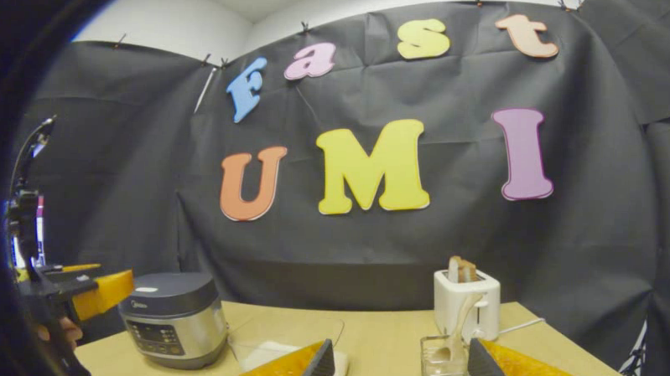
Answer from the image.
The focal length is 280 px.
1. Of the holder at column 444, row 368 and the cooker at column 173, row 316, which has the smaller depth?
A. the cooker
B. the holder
B
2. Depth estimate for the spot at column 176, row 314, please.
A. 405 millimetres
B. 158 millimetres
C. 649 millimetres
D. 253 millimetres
A
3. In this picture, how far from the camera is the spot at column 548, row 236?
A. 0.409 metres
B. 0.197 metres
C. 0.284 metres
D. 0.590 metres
D
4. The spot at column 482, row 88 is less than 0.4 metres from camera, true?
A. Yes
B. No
B
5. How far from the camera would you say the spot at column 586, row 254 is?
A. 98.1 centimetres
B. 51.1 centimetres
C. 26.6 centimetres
B
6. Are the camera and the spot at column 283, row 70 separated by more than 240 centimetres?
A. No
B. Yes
A
